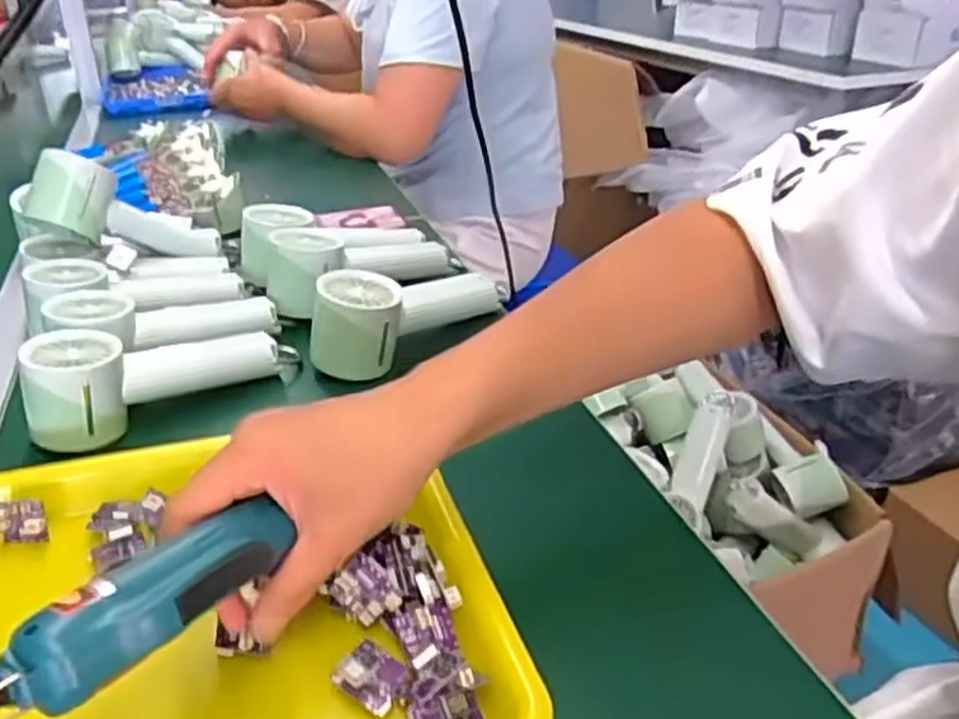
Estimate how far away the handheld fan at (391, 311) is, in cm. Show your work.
Endpoints: (314, 301), (501, 308)
True size ~ 14.7 cm
Apparent size = sqrt((501 - 314)**2 + (308 - 301)**2) = 187 px
Focal length ~ 810 px
Distance from the camera = focal length * true size / apparent size = 810 * 14.7 / 187 = 63.7 cm
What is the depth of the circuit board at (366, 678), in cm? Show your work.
Endpoints: (345, 655), (403, 703)
True size ~ 3.3 cm
Apparent size = sqrt((403 - 345)**2 + (703 - 655)**2) = 75 px
Distance from the camera = focal length * true size / apparent size = 810 * 3.3 / 75 = 35.6 cm
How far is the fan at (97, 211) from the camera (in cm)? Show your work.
Endpoints: (26, 191), (220, 238)
True size ~ 18.3 cm
Apparent size = sqrt((220 - 26)**2 + (238 - 191)**2) = 200 px
Distance from the camera = focal length * true size / apparent size = 810 * 18.3 / 200 = 74.1 cm
